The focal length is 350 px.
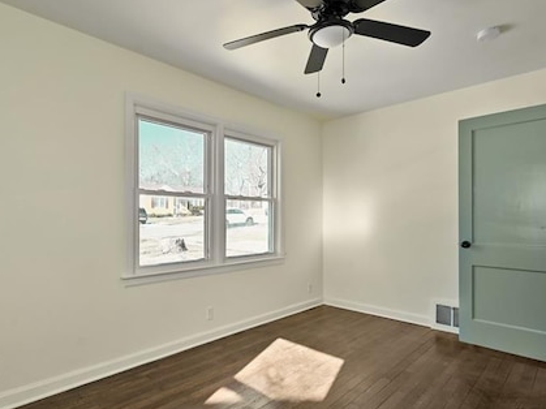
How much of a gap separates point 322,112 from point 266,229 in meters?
1.71

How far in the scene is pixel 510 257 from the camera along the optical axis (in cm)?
342

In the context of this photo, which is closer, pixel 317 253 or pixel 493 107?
pixel 493 107

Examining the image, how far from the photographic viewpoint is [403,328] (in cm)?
397

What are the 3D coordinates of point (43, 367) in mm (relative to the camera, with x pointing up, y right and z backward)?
(-1144, -1606, -2298)

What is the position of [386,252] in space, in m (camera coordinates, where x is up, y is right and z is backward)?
(-0.60, 1.38, -4.47)

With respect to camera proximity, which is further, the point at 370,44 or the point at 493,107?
the point at 493,107

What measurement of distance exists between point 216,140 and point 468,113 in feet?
8.70

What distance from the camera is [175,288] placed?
317 centimetres

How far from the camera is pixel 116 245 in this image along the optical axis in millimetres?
2764

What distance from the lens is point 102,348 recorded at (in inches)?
103

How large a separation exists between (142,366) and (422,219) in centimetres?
332

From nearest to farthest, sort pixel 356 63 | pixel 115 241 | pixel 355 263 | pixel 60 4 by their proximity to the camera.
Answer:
pixel 60 4
pixel 115 241
pixel 356 63
pixel 355 263

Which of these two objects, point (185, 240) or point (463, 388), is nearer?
point (463, 388)

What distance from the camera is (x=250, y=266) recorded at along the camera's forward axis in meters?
3.95

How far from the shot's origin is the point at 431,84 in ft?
12.6

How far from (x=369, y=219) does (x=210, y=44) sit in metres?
2.88

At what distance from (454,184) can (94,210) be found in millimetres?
3590

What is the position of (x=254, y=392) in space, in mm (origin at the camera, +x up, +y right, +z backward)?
(-1337, -135, -2441)

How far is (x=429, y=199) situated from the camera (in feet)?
13.7

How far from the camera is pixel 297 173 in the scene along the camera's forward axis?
4.69 metres

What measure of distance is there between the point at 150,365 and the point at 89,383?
0.49 meters

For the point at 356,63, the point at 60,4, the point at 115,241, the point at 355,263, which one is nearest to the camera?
the point at 60,4
